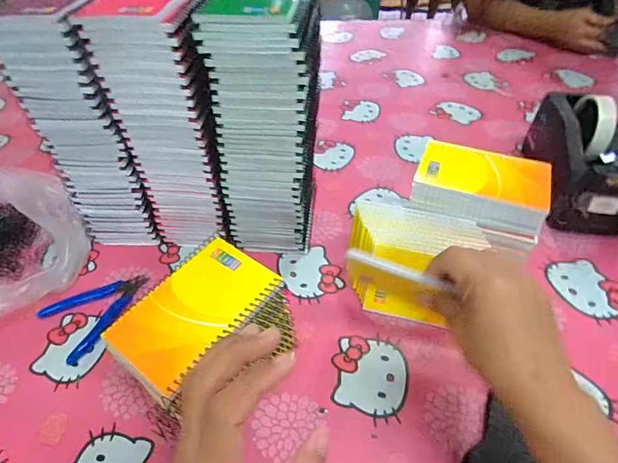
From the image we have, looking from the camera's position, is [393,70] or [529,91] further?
[393,70]

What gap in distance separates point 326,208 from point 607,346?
13.67 inches

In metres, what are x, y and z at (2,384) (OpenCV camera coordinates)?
(-0.317, 0.159, 0.386)

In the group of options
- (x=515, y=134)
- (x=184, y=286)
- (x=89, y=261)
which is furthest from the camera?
(x=515, y=134)

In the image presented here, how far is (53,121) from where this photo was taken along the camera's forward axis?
40.0 centimetres

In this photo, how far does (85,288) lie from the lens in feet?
1.54

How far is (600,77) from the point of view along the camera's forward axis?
849mm

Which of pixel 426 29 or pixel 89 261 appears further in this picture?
pixel 426 29

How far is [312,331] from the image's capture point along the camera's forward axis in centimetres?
43.8

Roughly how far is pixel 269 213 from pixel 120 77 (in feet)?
0.69

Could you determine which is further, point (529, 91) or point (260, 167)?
point (529, 91)

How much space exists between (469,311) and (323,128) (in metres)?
0.50

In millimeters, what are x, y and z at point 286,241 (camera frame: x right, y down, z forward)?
(-29, 12, 500)

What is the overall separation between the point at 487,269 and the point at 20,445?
43.1 cm

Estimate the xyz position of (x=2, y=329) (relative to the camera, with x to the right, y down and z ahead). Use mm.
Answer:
(-355, 113, 432)

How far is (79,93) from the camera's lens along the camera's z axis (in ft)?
1.21

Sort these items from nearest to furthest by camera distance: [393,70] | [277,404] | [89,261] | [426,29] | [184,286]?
[184,286], [277,404], [89,261], [393,70], [426,29]

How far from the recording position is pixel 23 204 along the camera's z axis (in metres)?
0.53

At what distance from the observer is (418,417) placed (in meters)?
0.38

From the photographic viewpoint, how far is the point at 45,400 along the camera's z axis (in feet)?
1.24

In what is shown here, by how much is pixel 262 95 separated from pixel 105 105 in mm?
163

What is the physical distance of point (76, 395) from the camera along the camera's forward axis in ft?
1.26

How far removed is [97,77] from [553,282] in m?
0.54
